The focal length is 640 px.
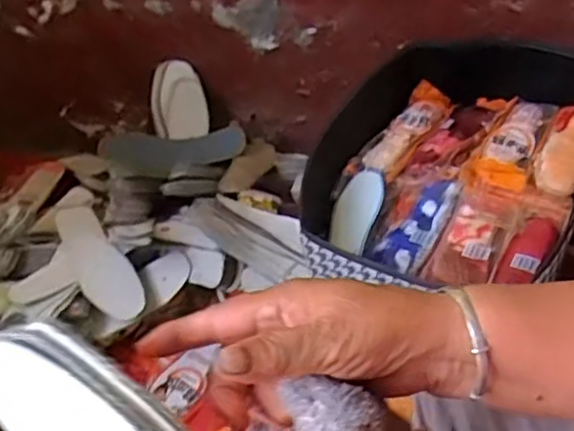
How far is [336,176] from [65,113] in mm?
722

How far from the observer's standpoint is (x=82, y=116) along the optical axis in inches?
56.56

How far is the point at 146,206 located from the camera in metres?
1.092

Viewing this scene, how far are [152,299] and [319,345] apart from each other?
72.5 centimetres

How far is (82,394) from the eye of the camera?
0.942ft

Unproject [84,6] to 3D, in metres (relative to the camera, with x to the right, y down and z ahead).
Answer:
(-0.330, -0.352, 1.276)

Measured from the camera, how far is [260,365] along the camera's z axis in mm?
286

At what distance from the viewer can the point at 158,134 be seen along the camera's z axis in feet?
4.256

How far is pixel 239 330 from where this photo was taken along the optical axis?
1.068 ft

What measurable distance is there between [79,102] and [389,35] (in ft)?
2.070

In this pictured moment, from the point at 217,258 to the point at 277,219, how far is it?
0.119m

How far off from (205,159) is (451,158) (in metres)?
0.532

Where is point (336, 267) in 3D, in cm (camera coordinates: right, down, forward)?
(6.4, 6.4, 75.8)

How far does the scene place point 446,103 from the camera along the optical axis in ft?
3.328

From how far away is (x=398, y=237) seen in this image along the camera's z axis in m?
0.822

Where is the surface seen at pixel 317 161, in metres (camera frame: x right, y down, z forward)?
(0.052, -0.071, 0.917)

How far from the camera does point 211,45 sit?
1279mm
